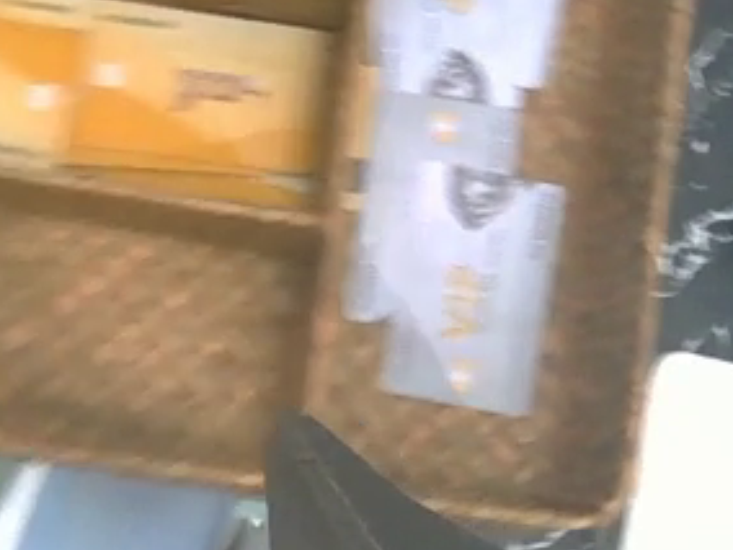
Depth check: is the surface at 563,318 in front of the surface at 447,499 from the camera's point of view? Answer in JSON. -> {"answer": false}
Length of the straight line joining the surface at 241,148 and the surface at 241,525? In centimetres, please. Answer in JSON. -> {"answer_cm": 13.3}
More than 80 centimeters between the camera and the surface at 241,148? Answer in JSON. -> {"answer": false}
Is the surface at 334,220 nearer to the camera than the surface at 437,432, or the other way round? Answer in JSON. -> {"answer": "surface at 334,220"}
